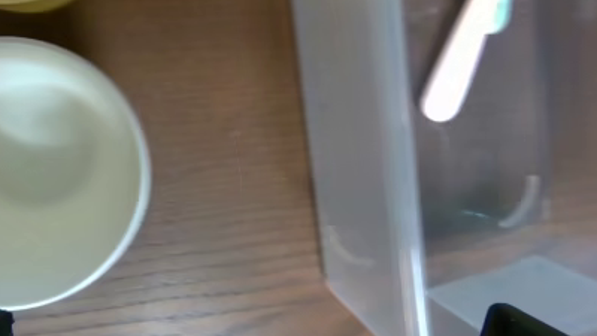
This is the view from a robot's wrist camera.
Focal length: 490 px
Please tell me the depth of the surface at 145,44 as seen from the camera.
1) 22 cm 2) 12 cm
1) 22 cm
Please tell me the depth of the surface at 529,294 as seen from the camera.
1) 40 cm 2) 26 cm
2) 26 cm
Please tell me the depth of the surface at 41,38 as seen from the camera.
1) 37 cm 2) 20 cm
2) 20 cm
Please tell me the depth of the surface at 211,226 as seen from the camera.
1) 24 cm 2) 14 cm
1) 24 cm
